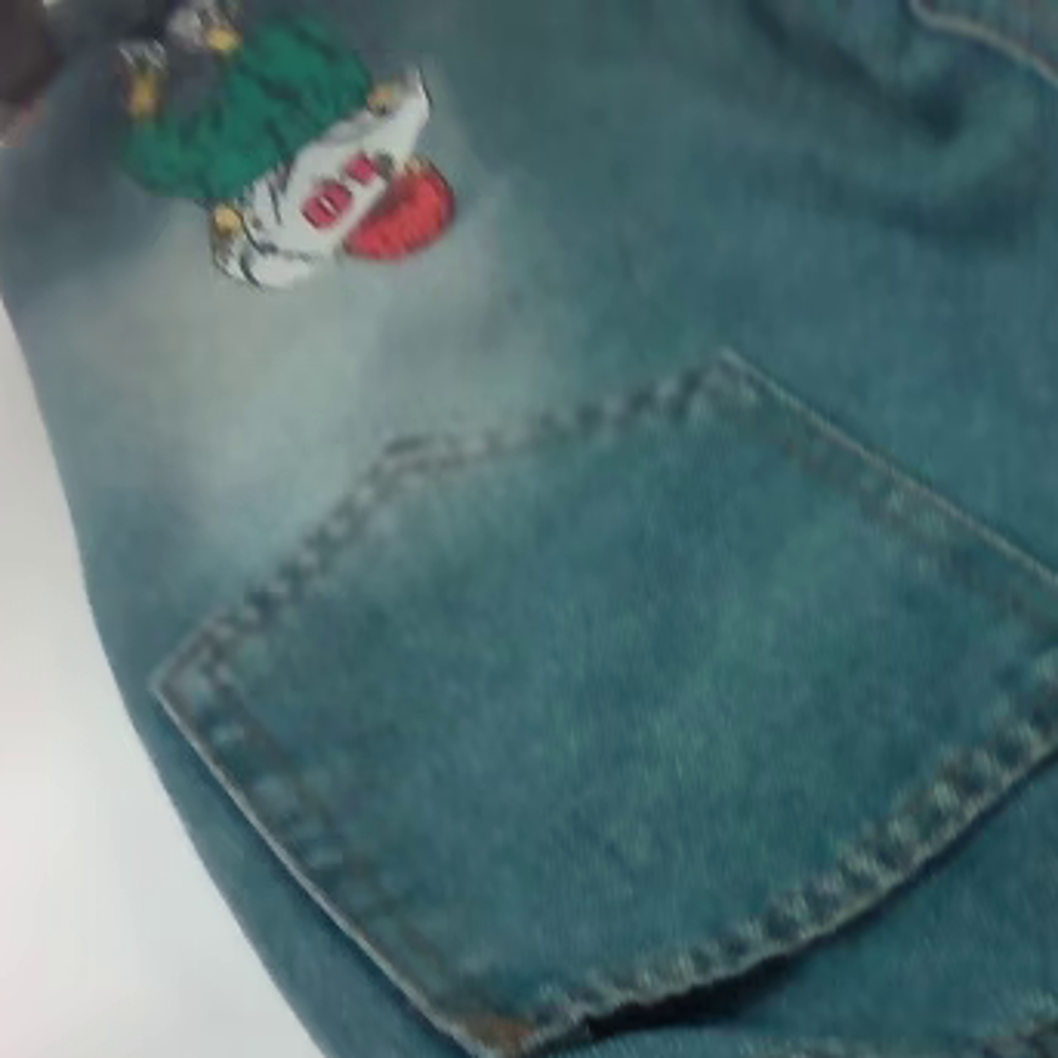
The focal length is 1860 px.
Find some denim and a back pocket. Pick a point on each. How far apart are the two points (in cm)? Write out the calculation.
Denim: pixel (926, 692), depth ≈ 28.6 cm
Back pocket: pixel (630, 686), depth ≈ 30.5 cm
Gap across the image ≈ 4.7 cm
Depth gap = 30.5 - 28.6 = 1.9 cm
Total distance = √(gap across the image² + depth gap²) = √(4.7² + 1.9²) = 5.1 cm
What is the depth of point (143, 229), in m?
0.427
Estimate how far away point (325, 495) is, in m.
0.353
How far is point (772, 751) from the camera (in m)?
0.288
